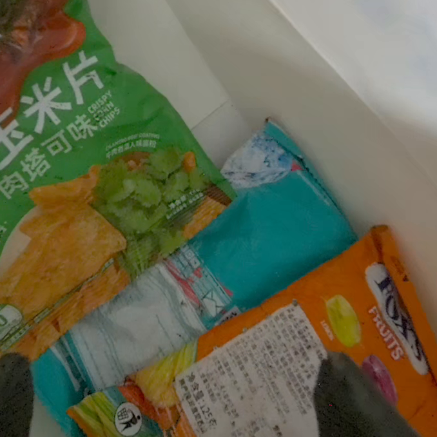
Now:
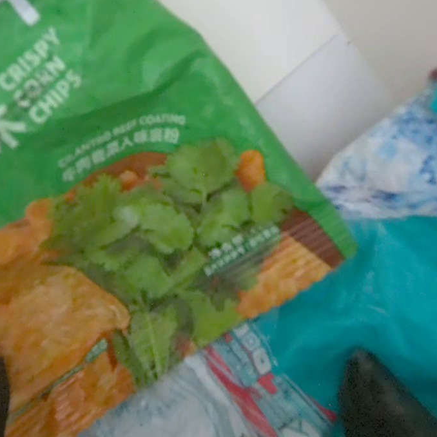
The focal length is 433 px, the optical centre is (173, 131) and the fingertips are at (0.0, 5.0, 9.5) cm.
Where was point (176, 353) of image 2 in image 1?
[151, 262]
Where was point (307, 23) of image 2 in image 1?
[214, 94]
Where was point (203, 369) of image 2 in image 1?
[164, 269]
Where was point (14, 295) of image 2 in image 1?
[71, 223]
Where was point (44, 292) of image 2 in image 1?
[84, 226]
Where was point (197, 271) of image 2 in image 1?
[162, 217]
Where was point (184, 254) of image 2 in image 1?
[156, 207]
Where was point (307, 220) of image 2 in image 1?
[216, 188]
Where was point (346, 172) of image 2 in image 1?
[233, 165]
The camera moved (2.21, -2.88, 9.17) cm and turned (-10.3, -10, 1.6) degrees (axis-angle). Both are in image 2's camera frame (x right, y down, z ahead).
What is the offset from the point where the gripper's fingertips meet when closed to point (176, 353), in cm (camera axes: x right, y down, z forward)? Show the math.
Match in image 1: (151, 262)
Lens distortion: small
With the camera's turn undone = (151, 262) rotated by (10.3, 10, -1.6) degrees = (229, 181)
Parallax in y = 181 - 353 = -172 px
Pixels from centre = 181 - 131 = 50 px
Depth = (focal length * move down - pixels from centre * move ahead) / parallax = (433 * (-2.88) - 50 * 9.17) / (-172) = (-1247.04 - 458.5) / (-172) = -1705.54 / (-172) = 9.9 cm
Right of the camera ~ 0.1 cm
Down from the camera ~ 4.8 cm
From the fingertips = (right, down, depth) - fingertips = (0.1, 4.8, 9.9) - (0.0, 5.0, 9.5) = (0.1, -0.2, 0.4) cm
Is that point where the fingertips would close? yes
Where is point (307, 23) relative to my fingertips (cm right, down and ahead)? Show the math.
Match in image 1: (214, 94)
Lens distortion: small, but non-square pixels can throw off triangulation
Estimated depth ~ 9.3 cm
Right of the camera = (x - centre x) * depth / focal length = (307 - 173) * 9.3 / 433 = 2.9 cm
Down from the camera = (y - centre y) * depth / focal length = (23 - 131) * 9.3 / 433 = -2.3 cm
From the fingertips = (right, down, depth) - fingertips = (2.9, -2.3, 9.3) - (0.0, 5.0, 9.5) = (2.9, -7.3, -0.2) cm
Is that point where the fingertips would close? no
